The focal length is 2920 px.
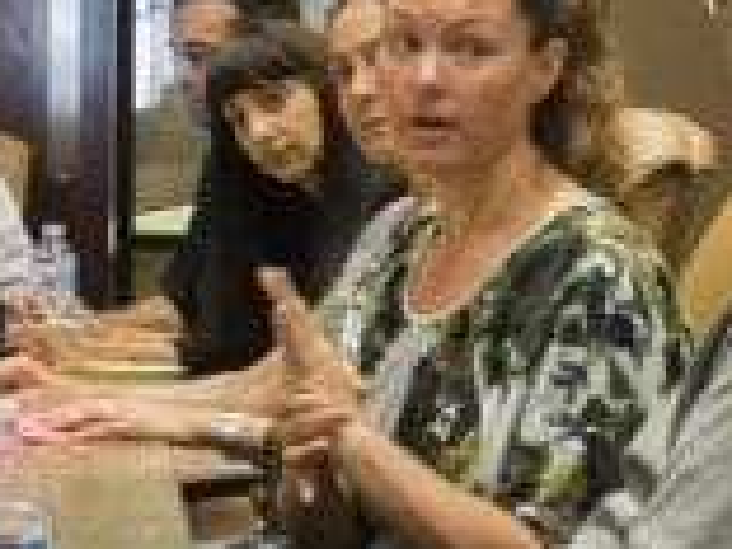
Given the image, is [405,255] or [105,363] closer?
[405,255]

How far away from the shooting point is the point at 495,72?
2634 millimetres

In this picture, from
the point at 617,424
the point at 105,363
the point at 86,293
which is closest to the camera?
the point at 617,424

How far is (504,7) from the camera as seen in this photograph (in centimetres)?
267

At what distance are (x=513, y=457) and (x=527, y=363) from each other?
10 centimetres

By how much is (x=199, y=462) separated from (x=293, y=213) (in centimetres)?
136

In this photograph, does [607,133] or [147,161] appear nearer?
[607,133]

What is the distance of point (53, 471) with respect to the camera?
255 cm

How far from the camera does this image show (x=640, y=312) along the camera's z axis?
2328 mm

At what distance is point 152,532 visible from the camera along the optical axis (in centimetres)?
213

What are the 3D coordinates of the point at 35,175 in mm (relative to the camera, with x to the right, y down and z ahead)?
(-722, -219, 6665)

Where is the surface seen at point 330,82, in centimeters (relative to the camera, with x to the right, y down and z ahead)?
(-5, -27, 423)

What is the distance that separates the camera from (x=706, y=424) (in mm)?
1766

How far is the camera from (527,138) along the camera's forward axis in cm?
265

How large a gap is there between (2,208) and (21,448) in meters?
2.28

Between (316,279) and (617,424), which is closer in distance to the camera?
(617,424)

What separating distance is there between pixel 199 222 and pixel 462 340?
6.60ft

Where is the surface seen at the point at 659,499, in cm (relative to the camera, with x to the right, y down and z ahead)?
(18, 14, 179)

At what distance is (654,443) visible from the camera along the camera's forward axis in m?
1.95

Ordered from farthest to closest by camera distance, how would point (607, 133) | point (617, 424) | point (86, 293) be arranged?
point (86, 293) → point (607, 133) → point (617, 424)

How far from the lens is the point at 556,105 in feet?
8.82

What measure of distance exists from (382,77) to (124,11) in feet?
12.9

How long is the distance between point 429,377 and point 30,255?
2462 millimetres
